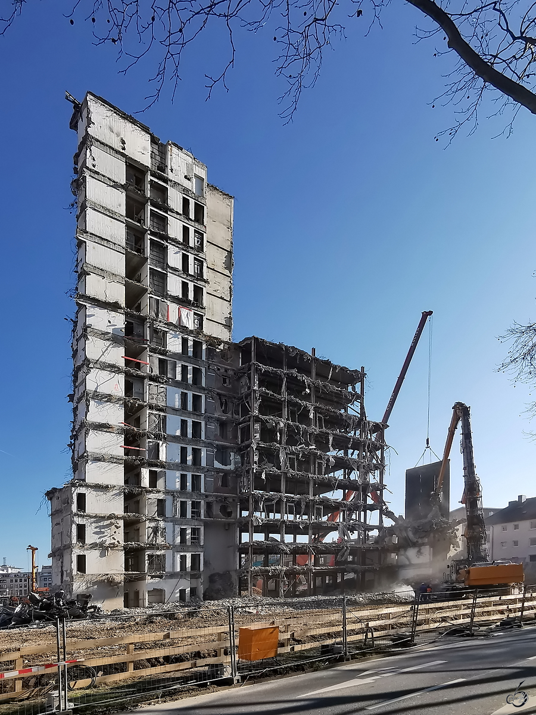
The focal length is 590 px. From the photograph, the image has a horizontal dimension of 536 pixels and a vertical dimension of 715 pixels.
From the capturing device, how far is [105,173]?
53594mm

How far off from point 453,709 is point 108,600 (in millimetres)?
40750

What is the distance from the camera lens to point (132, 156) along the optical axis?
5666 centimetres

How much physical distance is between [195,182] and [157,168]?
17.0 ft

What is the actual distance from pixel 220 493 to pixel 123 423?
12978mm

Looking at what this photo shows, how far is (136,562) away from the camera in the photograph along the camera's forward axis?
49.8 m

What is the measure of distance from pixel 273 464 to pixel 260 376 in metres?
9.35

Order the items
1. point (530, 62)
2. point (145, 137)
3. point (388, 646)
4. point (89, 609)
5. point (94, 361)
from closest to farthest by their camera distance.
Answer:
1. point (530, 62)
2. point (388, 646)
3. point (89, 609)
4. point (94, 361)
5. point (145, 137)

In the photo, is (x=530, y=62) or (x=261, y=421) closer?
(x=530, y=62)

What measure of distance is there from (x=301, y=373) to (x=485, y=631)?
46260 mm

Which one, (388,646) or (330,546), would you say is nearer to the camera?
(388,646)

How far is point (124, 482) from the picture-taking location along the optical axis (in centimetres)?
5291

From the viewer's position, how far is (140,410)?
52.7m

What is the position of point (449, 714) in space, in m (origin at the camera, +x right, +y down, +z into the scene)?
(2.84, 5.58, 9.24)

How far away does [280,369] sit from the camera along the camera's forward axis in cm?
6412

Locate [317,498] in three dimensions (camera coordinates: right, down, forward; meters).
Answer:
(5.27, 15.11, 63.38)

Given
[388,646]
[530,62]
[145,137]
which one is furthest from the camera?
[145,137]

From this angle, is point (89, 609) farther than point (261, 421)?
No

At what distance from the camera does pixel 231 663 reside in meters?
13.2

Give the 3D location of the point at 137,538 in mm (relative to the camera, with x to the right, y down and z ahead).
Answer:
(-11104, 15404, 50188)

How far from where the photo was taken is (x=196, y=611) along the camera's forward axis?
39688 millimetres

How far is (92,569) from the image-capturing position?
44812mm

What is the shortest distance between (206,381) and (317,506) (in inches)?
809
